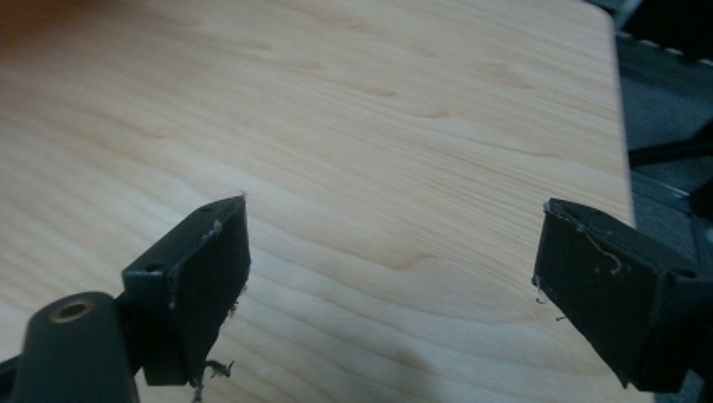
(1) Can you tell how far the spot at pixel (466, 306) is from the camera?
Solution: 14 cm
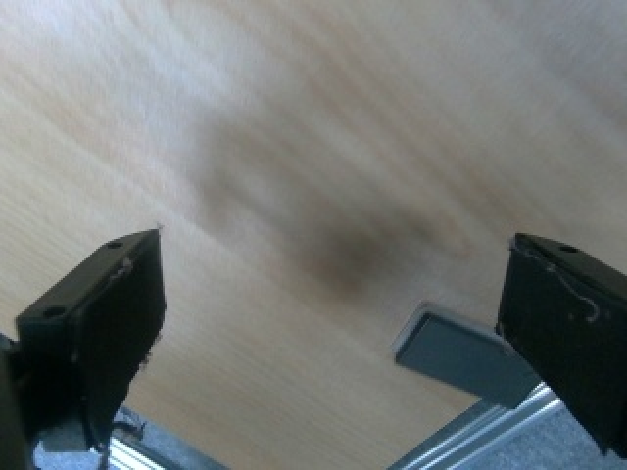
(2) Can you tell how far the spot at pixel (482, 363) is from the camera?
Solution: 14 cm
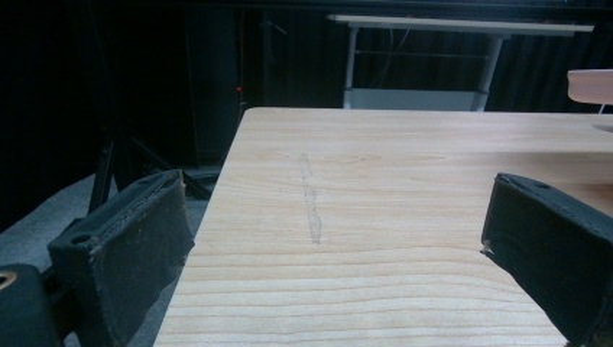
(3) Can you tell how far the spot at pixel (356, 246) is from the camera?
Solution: 22 cm
